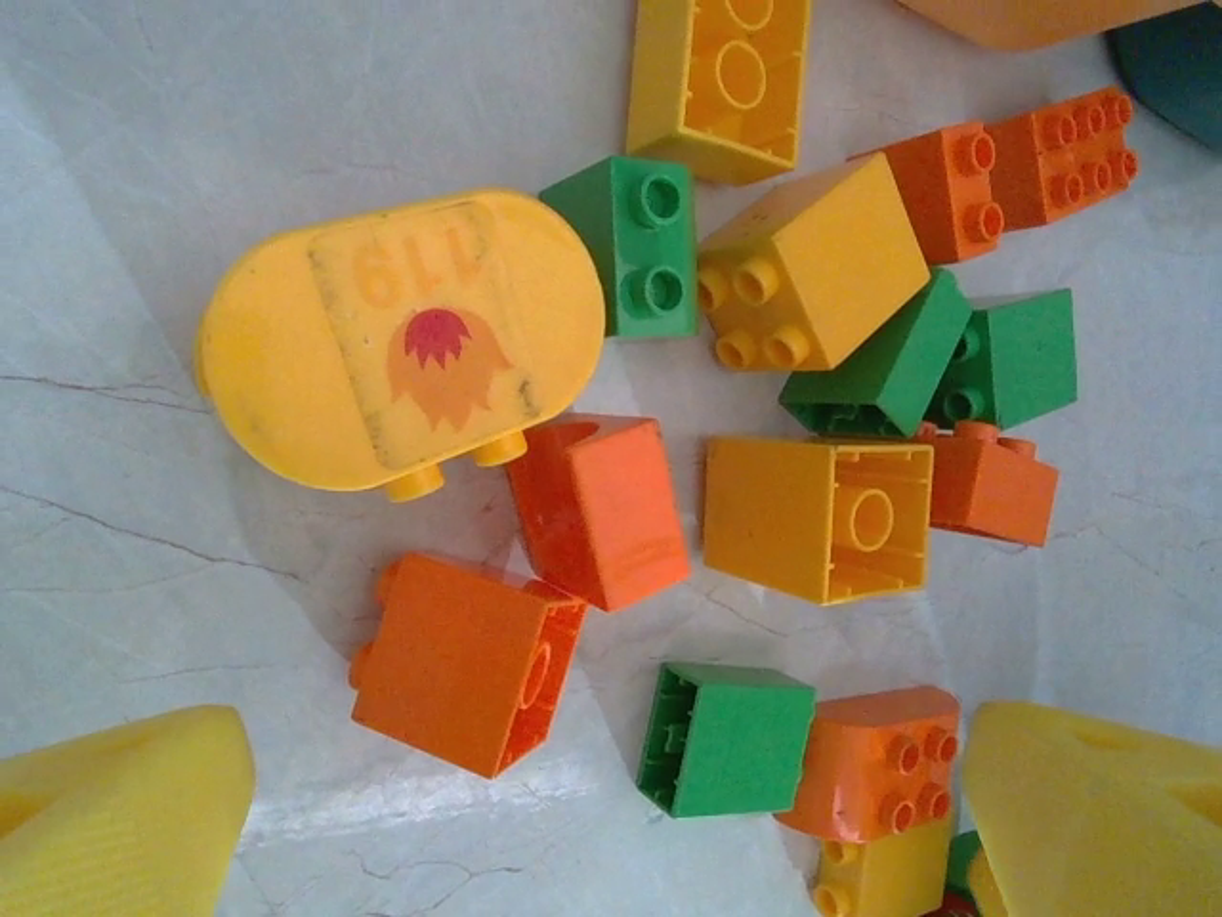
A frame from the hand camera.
In terms of the image's left and right, which way does the green lego at (881,392) go to reach the green brick at (625,205)?

left

Centring the yellow brick at (804,276) horizontally in the frame: does it need to travel right or left?

left

Toward which side of the frame must the green brick at (625,205) be moved to get to the orange brick at (881,753)? Say left or right.

right

Is the yellow brick at (804,276) wider than a width of 1.3 inches?

yes

